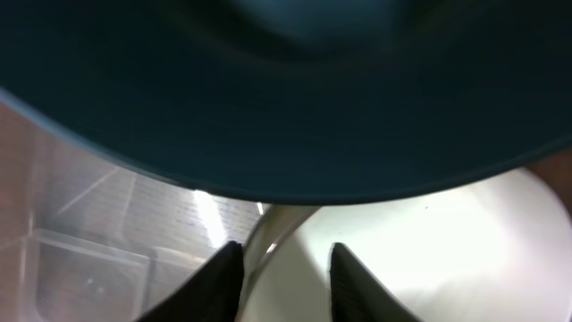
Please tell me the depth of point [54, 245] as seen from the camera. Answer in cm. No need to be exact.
17
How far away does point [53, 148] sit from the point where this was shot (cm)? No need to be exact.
15
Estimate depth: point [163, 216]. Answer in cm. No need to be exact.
16
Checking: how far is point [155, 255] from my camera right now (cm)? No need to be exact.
17
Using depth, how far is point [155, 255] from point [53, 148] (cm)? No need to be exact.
8
